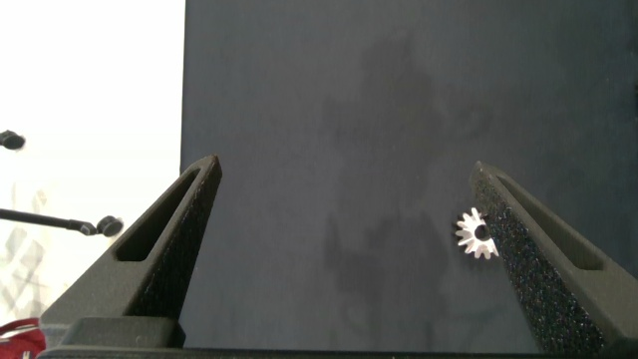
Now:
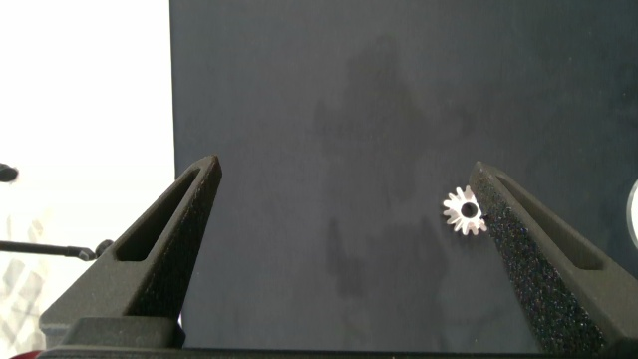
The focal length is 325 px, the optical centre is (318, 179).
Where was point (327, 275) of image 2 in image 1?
[329, 282]
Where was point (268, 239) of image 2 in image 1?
[271, 240]
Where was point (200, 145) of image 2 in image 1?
[209, 135]
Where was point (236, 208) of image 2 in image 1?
[241, 205]
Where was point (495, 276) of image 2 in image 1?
[503, 301]
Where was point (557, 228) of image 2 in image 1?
on the gripper
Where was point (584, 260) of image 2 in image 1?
on the gripper
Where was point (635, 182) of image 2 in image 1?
out of view
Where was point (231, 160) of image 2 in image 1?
[239, 154]
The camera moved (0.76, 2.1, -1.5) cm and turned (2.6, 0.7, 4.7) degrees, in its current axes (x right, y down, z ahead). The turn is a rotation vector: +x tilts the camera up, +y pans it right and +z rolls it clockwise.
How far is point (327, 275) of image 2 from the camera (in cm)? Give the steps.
In image 1: (329, 282)
Lens distortion: small
Without the rotation = (329, 282) rotated by (-2.6, -0.7, -4.7) degrees = (334, 297)
Shift in y = 297 - 275 = 22 px
Pixels from centre = 297 - 179 = 118 px
Depth = (focal length * move down - pixels from centre * move ahead) / shift = (325 * 2.1 - 118 * (-1.5)) / 22 = (682.5 - (-177)) / 22 = 859.5 / 22 = 39.1 cm
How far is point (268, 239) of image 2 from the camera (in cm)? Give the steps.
In image 1: (271, 240)
Lens distortion: small
Without the rotation = (271, 240) rotated by (-2.6, -0.7, -4.7) degrees = (272, 259)
Shift in y = 259 - 239 = 20 px
Pixels from centre = 259 - 179 = 80 px
Depth = (focal length * move down - pixels from centre * move ahead) / shift = (325 * 2.1 - 80 * (-1.5)) / 20 = (682.5 - (-120)) / 20 = 802.5 / 20 = 40.1 cm
